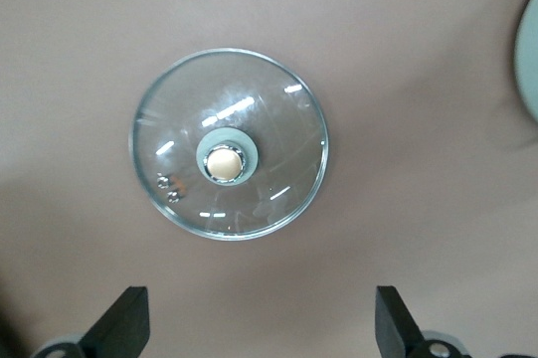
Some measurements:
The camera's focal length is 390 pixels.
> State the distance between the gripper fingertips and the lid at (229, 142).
11.4 inches
